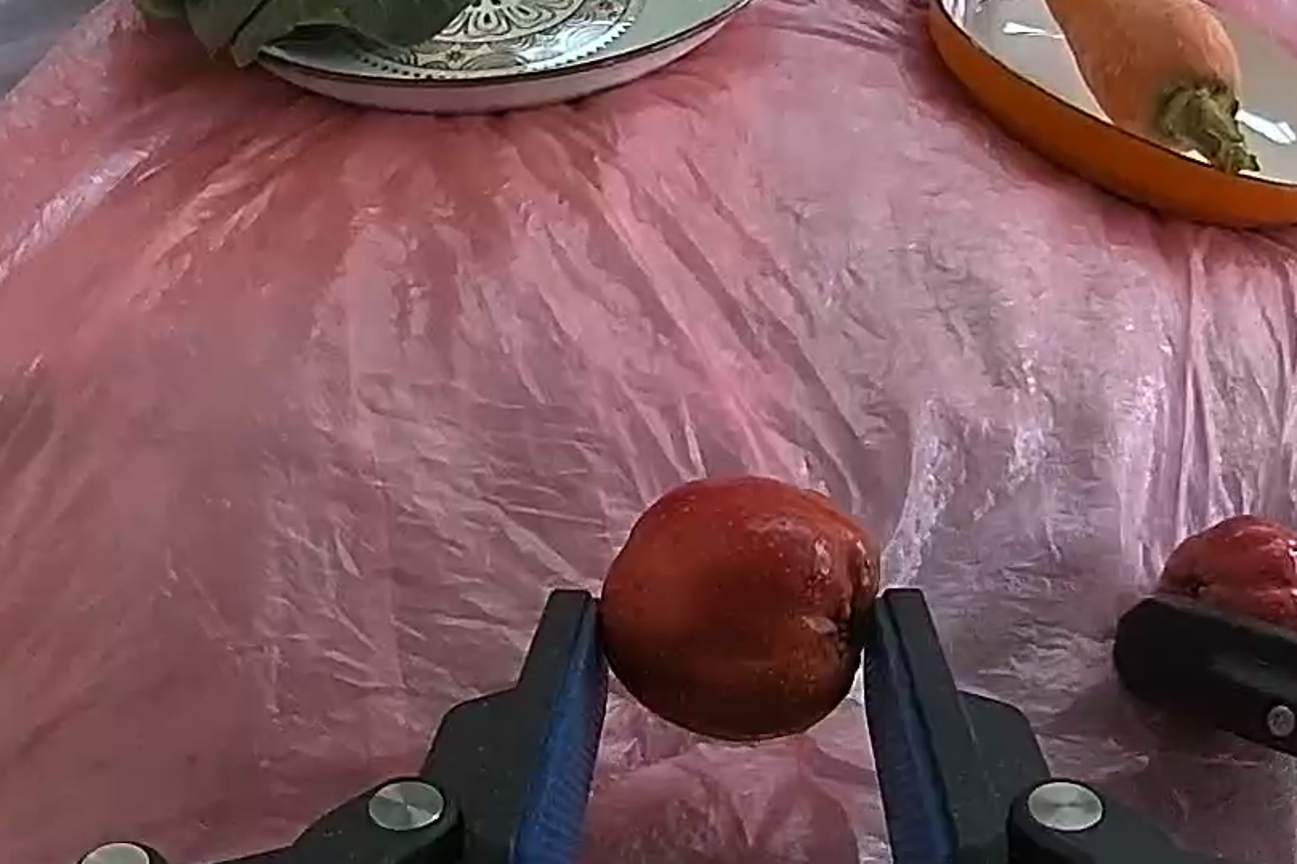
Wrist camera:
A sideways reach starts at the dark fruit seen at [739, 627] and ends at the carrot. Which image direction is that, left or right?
right
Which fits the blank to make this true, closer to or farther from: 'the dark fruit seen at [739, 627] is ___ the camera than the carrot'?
closer to
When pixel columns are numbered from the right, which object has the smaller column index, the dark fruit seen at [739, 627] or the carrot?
the carrot
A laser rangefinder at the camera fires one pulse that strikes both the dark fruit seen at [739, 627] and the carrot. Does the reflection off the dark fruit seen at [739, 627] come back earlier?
yes
